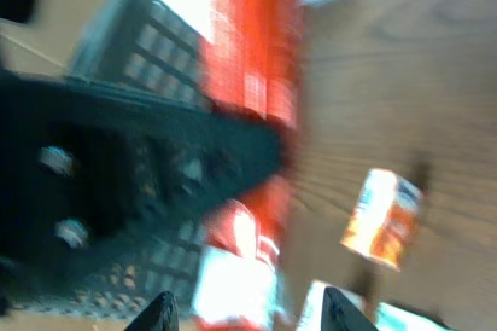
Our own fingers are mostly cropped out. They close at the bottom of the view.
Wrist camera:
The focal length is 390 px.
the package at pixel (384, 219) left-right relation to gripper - right
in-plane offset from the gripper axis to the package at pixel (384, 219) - 0.118 m to the right / 0.095 m down
